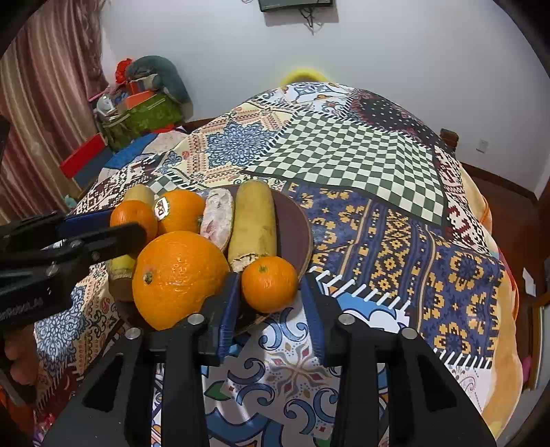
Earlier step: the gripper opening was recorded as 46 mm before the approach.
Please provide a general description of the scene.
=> A black gripper reaches over a bed that is covered with a colourful patchwork spread. A dark, round dish on the bed holds several orange fruits and some elongated, pale objects. A curtain, a pale wall and a pile of assorted items are visible in the background.
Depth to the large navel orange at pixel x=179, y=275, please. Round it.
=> 4 inches
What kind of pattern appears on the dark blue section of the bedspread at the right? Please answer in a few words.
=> Yellowish floral and leafy motifs
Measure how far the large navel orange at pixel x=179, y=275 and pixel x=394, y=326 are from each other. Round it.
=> 6 inches
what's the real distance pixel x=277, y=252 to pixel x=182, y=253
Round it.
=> 3 inches
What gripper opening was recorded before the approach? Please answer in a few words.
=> 46 mm
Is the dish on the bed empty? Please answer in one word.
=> No
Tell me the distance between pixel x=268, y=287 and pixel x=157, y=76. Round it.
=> 66 inches
